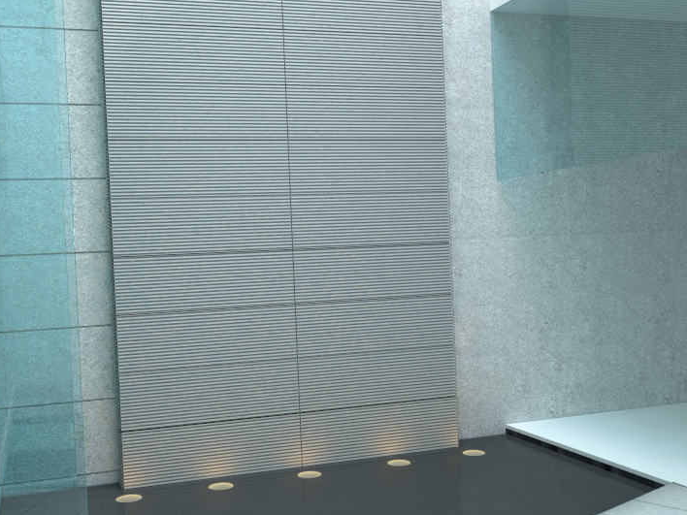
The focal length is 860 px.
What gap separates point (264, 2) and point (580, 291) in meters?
2.77

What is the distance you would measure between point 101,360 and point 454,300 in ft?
7.14

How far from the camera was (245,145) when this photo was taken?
4.78 meters

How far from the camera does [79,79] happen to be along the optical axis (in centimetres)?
466

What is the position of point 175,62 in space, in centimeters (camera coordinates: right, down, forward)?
(-91, -106, 466)

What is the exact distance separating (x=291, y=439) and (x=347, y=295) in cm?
88

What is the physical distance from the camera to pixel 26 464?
2.79m

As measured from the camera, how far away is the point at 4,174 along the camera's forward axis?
9.08 ft

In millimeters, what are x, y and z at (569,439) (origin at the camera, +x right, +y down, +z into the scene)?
(1321, 1069, 5050)

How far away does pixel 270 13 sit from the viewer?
4839 mm

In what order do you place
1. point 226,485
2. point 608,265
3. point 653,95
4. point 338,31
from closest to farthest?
point 653,95 → point 226,485 → point 338,31 → point 608,265

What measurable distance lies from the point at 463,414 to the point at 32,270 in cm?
333

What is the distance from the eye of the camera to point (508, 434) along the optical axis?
550cm

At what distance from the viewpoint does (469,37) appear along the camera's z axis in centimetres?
546

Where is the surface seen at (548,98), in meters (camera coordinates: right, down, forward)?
(1.17, -0.91, 4.94)

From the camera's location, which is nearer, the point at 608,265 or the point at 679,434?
the point at 679,434

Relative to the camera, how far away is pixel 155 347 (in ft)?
15.1

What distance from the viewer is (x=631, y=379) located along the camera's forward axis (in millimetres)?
5870

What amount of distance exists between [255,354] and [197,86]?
1.51 metres

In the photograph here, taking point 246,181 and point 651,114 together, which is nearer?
point 651,114

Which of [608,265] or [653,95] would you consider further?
[608,265]

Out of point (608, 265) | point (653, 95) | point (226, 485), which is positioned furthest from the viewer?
point (608, 265)

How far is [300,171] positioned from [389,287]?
866 millimetres
